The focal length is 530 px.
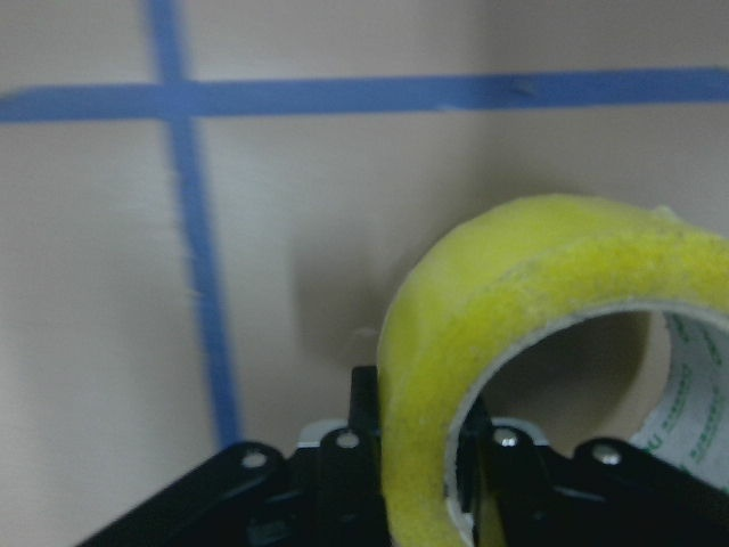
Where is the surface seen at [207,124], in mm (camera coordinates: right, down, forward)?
(-50, -44, 160)

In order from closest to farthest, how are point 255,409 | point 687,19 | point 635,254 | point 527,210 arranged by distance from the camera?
1. point 635,254
2. point 527,210
3. point 687,19
4. point 255,409

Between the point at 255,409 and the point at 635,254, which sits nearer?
the point at 635,254

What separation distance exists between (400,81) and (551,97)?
47 millimetres

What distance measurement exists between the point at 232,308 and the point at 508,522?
117 mm

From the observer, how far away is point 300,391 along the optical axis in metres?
0.188

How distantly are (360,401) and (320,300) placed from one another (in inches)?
2.10

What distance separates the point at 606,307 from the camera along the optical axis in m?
0.105

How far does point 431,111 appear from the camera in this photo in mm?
162

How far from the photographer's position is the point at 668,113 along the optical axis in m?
0.165

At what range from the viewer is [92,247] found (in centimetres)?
17.0

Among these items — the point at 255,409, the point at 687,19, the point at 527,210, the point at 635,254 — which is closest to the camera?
the point at 635,254

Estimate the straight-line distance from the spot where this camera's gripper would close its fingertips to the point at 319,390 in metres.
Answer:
0.042

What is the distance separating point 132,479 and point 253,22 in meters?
0.163

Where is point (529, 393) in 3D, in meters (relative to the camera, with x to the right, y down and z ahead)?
(0.056, 0.044, 0.191)

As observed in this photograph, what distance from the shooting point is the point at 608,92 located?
0.533ft

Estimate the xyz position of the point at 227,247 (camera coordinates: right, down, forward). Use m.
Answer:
(-0.047, -0.008, 0.171)

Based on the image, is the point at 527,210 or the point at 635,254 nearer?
the point at 635,254

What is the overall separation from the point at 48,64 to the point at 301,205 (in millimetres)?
83

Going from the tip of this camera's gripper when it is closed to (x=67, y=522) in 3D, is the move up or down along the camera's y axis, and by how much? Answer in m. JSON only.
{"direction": "down", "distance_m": 0.056}

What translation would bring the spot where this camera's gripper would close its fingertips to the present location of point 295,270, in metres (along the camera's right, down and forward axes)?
(-0.037, -0.039, 0.016)

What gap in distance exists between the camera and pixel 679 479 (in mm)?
98

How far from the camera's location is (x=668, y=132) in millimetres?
167

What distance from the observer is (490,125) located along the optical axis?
164 mm

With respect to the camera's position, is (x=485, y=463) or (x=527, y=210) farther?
(x=527, y=210)

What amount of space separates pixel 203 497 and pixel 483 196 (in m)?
0.119

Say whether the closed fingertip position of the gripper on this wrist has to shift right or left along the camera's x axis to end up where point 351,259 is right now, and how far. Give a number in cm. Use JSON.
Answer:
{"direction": "left", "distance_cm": 1.9}
